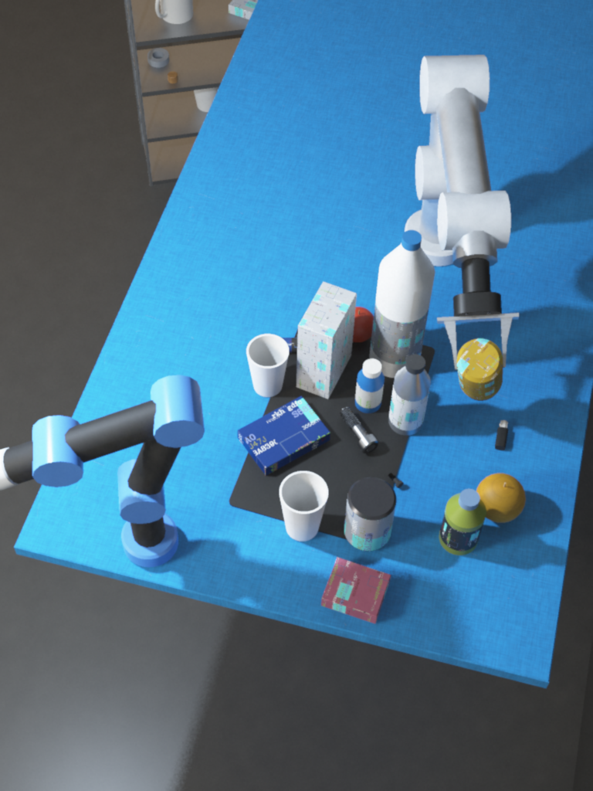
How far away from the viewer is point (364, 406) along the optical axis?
1.978 m

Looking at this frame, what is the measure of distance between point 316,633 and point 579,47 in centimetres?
141.9

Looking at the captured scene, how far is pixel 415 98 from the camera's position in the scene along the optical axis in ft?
7.999

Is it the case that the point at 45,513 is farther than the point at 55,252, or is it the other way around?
the point at 55,252

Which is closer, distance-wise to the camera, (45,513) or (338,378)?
(45,513)

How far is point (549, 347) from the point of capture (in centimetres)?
208.0

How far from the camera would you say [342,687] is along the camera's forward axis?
8.614ft

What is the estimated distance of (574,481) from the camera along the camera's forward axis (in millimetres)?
1926

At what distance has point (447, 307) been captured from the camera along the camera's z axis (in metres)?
2.127

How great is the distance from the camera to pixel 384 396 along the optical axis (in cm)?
201.2

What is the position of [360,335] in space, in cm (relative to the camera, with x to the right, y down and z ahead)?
(11.0, -10.3, 203.9)

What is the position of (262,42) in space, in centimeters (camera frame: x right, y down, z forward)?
(-7.2, -75.8, 253.0)

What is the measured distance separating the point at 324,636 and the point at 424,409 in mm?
942

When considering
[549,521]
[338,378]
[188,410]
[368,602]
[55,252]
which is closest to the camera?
[188,410]

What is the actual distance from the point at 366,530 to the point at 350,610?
0.123m

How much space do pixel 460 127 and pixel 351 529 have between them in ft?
2.208

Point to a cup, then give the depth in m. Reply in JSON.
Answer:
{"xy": [303, 499], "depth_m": 1.849}

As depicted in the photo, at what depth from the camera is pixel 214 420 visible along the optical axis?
6.501 feet
